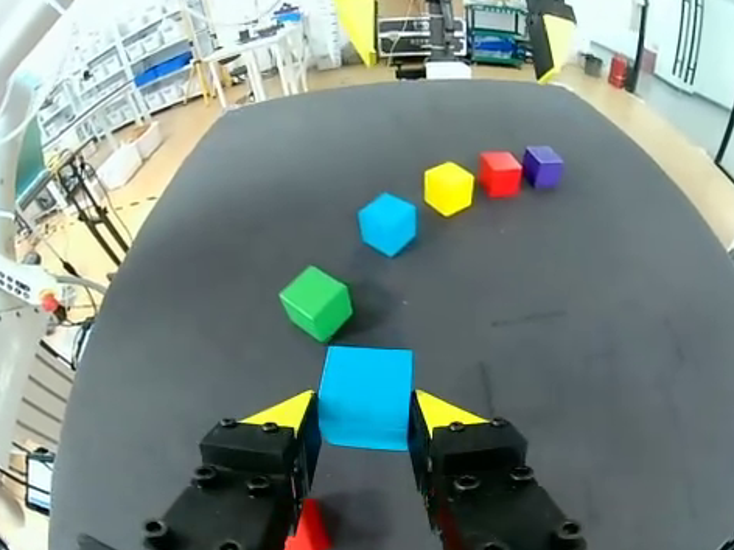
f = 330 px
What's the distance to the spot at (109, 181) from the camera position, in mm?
2123
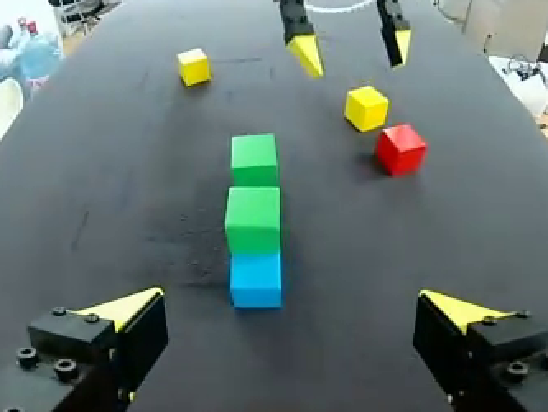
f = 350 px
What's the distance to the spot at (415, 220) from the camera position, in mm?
264
